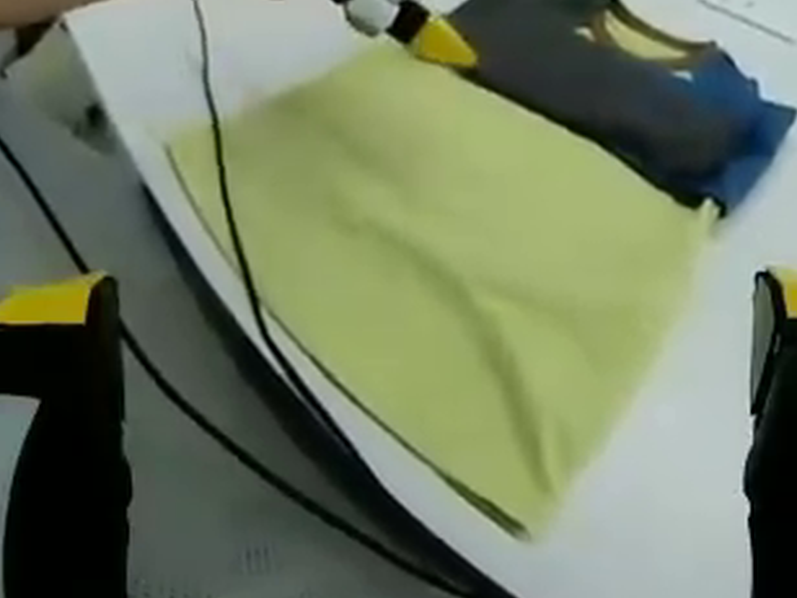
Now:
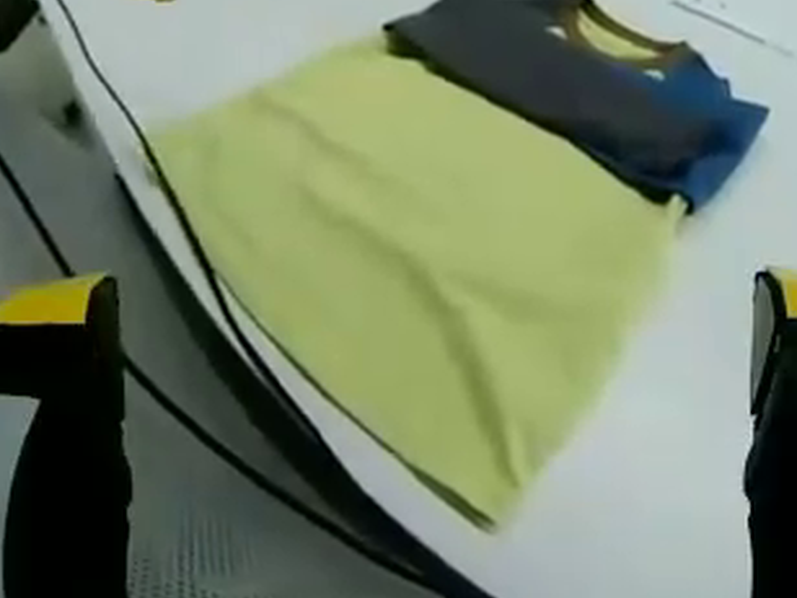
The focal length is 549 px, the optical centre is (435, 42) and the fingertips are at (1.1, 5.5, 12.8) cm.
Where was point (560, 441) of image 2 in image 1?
[594, 447]
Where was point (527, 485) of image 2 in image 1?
[561, 493]
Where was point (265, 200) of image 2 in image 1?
[294, 209]
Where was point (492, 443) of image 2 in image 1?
[527, 451]
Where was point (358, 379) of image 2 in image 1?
[392, 390]
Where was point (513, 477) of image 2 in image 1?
[547, 485]
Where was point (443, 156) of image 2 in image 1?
[474, 162]
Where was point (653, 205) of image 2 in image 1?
[685, 209]
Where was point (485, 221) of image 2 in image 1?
[517, 227]
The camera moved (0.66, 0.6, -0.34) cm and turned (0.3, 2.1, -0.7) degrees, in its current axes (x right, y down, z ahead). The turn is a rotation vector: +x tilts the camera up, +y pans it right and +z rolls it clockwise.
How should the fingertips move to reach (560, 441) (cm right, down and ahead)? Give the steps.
Same point in image 1: (594, 447)
Lens distortion: too large to triangulate
Depth by eye ≈ 21.6 cm
Right of the camera ≈ 6.3 cm
Down from the camera ≈ 20.0 cm
From the fingertips = (right, down, depth) − fingertips = (6.3, 20.0, 21.6) − (1.1, 5.5, 12.8) = (5.2, 14.5, 8.8) cm
Between the fingers? no
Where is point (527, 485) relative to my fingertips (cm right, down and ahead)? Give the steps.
Same point in image 1: (561, 493)
Lens distortion: too large to triangulate
Depth by eye ≈ 19.6 cm
Right of the camera ≈ 4.4 cm
Down from the camera ≈ 21.2 cm
From the fingertips = (right, down, depth) − fingertips = (4.4, 21.2, 19.6) − (1.1, 5.5, 12.8) = (3.3, 15.7, 6.8) cm
Between the fingers? no
